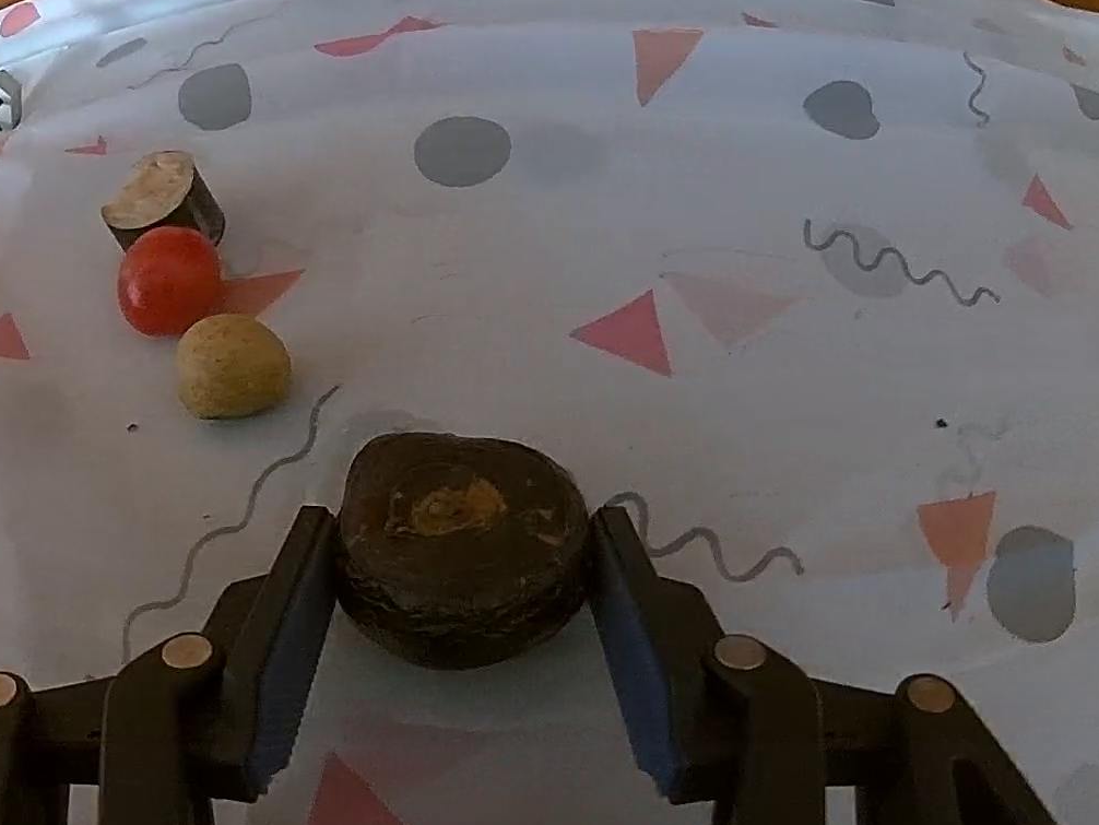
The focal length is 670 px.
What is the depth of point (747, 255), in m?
0.175
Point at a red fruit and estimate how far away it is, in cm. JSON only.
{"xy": [168, 278], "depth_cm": 16.3}
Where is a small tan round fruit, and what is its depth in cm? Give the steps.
Pixel: (235, 366)
Endpoints: (234, 314), (234, 416)
Size in the image = 416 - 314 = 102 px
Real size ≈ 2.3 cm
Distance = focal length × real size / size in the image = 670 × 2.3 / 102 = 15.1 cm
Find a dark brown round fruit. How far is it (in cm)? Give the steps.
Pixel: (460, 539)
Endpoints: (338, 545), (585, 559)
Size in the image = √((585 - 338)² + (559 - 545)²) = 247 px
Real size ≈ 4.0 cm
Distance = focal length × real size / size in the image = 670 × 4.0 / 247 = 10.9 cm
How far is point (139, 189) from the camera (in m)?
0.184
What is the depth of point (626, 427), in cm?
14.5
